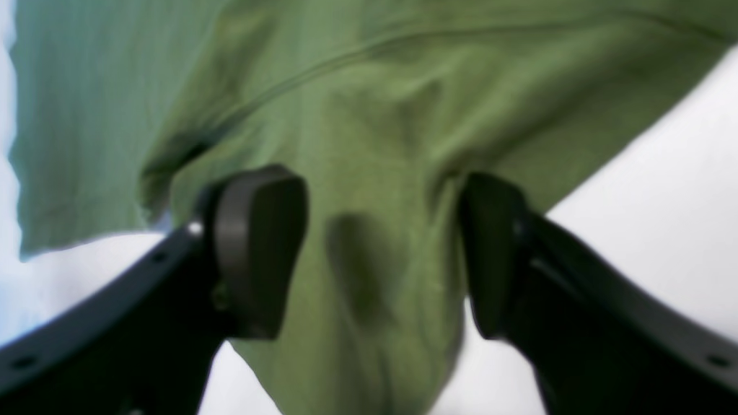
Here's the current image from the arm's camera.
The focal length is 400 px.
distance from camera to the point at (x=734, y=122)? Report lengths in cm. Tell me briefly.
Roughly 10.3 cm.
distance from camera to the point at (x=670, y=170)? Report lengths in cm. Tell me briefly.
Roughly 11.0 cm.
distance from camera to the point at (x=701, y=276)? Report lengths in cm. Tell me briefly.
Roughly 10.6 cm.
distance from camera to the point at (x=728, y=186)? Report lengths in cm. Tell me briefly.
Roughly 10.3 cm.
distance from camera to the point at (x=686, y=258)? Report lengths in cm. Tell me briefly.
Roughly 10.8 cm.
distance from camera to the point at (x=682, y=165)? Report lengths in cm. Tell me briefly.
Roughly 10.9 cm.
